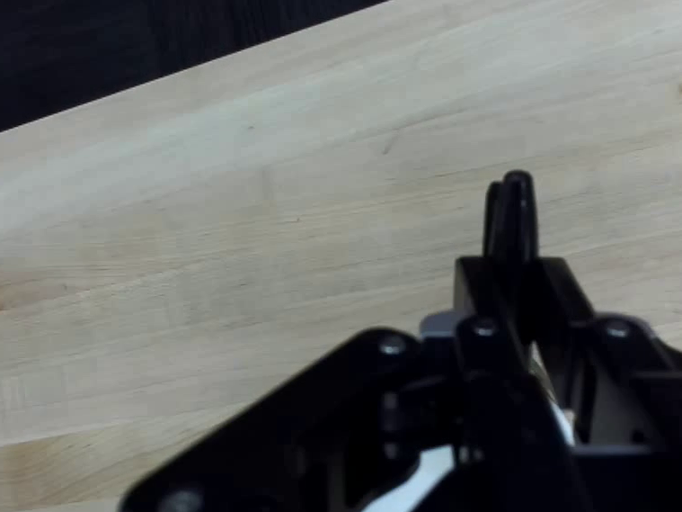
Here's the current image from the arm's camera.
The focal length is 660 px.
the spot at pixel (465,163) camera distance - 338 millimetres
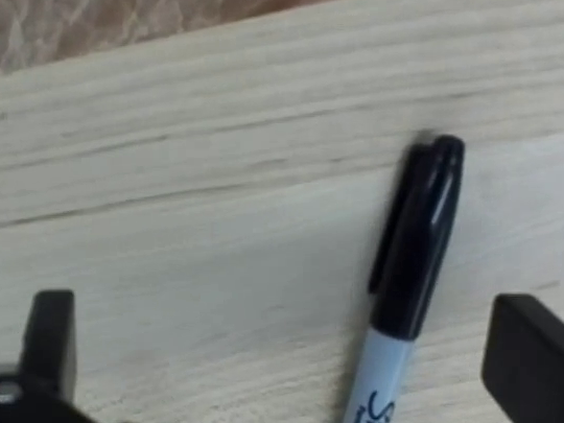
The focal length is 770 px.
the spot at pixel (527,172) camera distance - 208 millimetres
